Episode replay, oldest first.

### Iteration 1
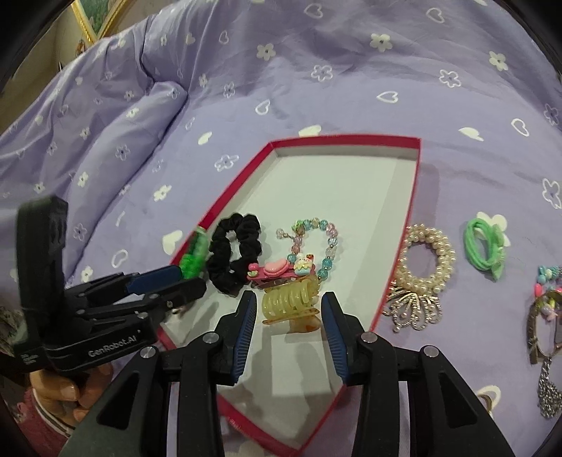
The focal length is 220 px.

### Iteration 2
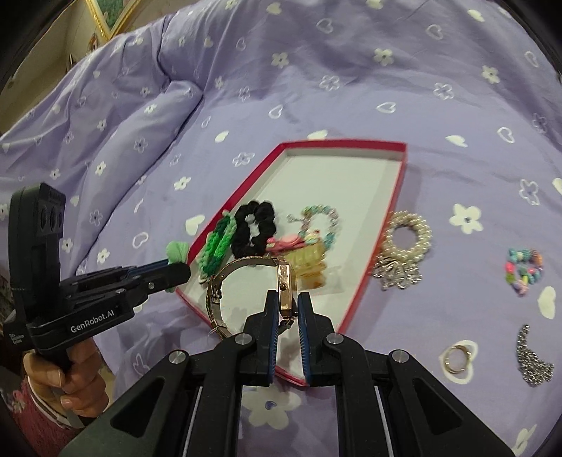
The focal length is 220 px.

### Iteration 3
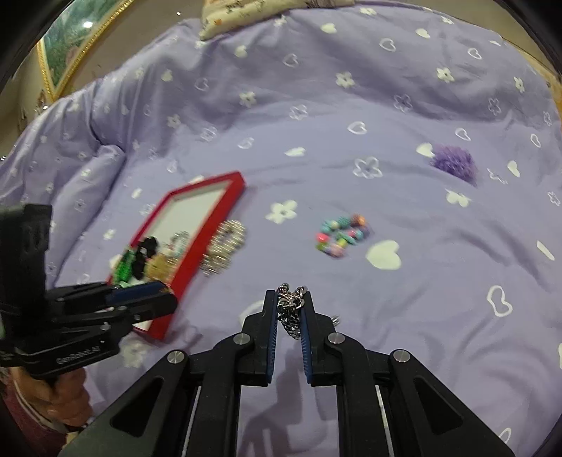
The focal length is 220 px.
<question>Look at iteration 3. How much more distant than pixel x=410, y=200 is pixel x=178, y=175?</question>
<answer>Depth difference is 10 in.</answer>
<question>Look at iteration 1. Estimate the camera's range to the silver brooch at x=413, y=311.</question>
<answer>It's about 5 in away.</answer>
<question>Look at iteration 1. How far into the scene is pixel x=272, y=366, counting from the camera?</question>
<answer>The camera is 5 in from pixel x=272, y=366.</answer>
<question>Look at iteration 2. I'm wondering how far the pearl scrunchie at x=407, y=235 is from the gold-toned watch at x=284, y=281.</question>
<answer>Approximately 6 in.</answer>
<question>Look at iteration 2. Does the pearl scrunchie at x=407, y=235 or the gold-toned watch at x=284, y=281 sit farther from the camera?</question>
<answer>the pearl scrunchie</answer>
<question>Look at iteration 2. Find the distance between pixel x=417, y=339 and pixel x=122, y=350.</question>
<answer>Roughly 13 in.</answer>
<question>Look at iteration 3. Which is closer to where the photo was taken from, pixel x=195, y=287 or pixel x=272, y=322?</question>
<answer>Pixel x=272, y=322.</answer>
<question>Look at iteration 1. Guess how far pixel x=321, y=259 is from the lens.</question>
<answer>That's 7 in.</answer>
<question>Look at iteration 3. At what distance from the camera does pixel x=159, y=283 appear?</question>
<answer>Somewhere near 7 in.</answer>
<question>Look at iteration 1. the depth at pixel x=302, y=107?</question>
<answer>Around 13 in.</answer>
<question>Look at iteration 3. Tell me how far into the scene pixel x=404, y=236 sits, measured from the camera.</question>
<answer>That's 8 in.</answer>
